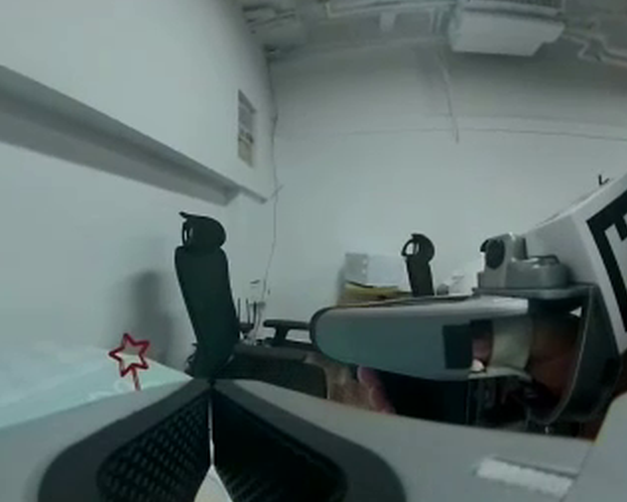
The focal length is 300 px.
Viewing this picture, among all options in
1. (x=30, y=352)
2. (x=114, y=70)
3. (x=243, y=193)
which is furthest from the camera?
(x=243, y=193)

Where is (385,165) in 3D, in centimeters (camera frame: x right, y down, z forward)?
(68.3, -76.8, 279.5)

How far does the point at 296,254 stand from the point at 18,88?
8.348 ft

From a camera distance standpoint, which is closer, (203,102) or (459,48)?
(203,102)

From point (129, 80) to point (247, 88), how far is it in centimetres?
151.4

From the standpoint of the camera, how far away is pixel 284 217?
2.921 m

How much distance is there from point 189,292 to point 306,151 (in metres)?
2.183

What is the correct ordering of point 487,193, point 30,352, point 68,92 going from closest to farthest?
point 30,352 → point 68,92 → point 487,193

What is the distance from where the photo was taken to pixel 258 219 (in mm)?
2782

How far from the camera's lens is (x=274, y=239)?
9.630 ft

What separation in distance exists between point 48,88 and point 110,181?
20.56 inches

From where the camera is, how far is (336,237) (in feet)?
9.377

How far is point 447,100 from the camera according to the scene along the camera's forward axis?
2708 millimetres

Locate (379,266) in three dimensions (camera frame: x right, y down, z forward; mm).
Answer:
(505, 120, 2367)

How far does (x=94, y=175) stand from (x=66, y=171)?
0.144 meters

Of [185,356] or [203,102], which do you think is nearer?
[203,102]

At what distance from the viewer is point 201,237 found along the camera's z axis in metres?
1.215

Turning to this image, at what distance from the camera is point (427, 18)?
8.330 feet

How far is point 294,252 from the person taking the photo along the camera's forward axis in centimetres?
291.4

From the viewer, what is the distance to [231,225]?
7.472ft

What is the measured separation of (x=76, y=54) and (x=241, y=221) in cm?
185.6

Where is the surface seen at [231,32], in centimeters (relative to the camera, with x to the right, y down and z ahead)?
(-52.1, -167.0, 190.1)

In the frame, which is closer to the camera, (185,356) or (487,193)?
(185,356)
